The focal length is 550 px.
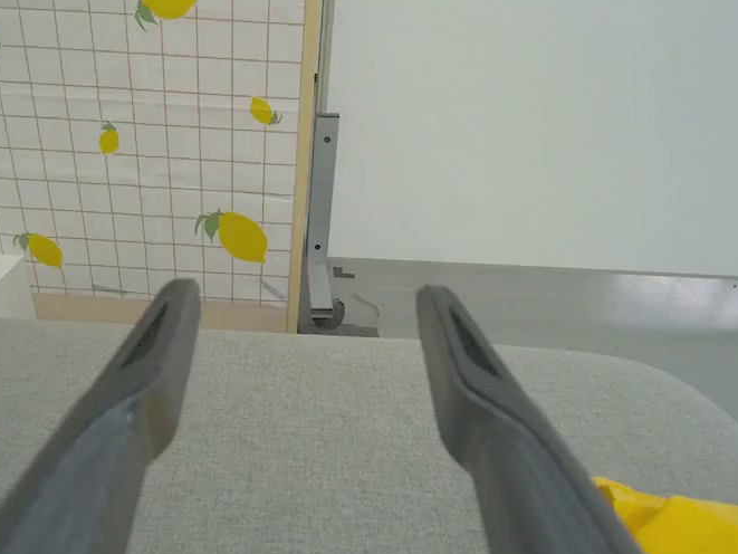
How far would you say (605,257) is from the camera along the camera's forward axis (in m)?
1.16

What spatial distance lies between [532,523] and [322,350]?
355mm

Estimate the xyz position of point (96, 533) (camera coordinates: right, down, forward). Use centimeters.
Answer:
(-3.3, 3.1, 6.4)

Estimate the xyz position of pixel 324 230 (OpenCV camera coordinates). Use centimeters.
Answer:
(-8.4, -8.7, 104.0)

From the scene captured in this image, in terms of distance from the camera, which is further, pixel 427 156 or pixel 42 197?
pixel 427 156

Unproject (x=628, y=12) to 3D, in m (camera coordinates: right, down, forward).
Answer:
(0.415, -0.426, 0.922)

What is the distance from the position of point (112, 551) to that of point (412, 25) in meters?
0.94

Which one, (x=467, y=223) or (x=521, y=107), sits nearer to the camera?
(x=521, y=107)

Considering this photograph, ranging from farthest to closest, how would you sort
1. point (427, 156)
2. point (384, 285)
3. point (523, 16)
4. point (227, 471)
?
point (384, 285), point (427, 156), point (523, 16), point (227, 471)

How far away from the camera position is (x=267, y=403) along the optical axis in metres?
0.35

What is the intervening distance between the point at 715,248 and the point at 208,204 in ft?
3.22

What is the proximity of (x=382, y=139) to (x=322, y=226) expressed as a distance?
0.635ft

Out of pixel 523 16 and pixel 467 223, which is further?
pixel 467 223

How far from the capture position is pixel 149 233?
0.86 m

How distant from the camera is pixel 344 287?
3.638ft

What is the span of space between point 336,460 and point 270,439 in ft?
0.13

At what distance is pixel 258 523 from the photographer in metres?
0.27

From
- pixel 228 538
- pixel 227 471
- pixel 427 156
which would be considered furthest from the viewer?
pixel 427 156

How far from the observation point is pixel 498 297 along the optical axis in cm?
118.5

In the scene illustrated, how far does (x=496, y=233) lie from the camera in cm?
110.6

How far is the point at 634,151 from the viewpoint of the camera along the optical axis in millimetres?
1049

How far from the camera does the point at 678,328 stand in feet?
3.90

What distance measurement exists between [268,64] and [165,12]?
15.6 cm
